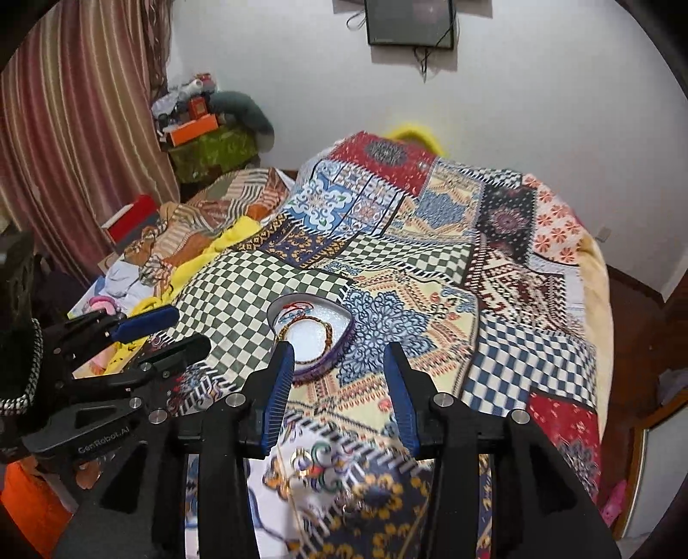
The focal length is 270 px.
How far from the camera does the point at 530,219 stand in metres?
0.482

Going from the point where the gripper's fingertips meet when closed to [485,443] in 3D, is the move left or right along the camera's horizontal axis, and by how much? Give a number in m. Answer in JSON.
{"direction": "right", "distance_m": 0.045}

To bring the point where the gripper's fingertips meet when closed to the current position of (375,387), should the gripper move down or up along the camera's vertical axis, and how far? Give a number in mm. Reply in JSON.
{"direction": "down", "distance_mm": 60}

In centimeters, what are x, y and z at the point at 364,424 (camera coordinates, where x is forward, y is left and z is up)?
(20.9, -2.5, -12.2)

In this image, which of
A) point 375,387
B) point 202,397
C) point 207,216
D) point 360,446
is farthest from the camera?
point 207,216

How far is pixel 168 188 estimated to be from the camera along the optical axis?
1486 mm

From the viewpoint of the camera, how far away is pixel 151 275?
0.669m

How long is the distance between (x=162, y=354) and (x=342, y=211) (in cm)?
45.9

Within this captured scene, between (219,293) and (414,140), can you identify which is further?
(414,140)

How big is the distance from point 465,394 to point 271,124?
5.796 ft

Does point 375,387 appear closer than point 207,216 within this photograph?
Yes

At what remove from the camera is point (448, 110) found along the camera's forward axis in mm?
996

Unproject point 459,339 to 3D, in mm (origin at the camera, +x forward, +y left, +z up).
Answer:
(257, -132, -59)

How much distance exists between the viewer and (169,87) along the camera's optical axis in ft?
4.194

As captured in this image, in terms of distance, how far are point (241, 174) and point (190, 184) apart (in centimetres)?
77.0

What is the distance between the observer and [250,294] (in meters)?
0.354

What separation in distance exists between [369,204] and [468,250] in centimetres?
23.6

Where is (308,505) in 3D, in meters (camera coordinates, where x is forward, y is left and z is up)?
(0.157, 0.021, -0.176)

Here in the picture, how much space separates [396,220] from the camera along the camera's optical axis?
1.726 feet

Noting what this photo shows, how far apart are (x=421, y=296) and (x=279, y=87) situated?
1554mm

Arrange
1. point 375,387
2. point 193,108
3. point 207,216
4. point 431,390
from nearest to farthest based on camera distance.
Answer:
point 431,390 < point 375,387 < point 207,216 < point 193,108

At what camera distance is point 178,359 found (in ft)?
0.433

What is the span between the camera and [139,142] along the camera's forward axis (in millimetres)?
1193

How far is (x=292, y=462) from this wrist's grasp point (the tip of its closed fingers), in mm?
135

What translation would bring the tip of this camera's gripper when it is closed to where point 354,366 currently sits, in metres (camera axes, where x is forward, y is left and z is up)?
(0.154, -0.020, -0.053)

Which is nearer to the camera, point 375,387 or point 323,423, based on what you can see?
point 323,423

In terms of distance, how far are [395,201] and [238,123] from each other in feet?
4.425
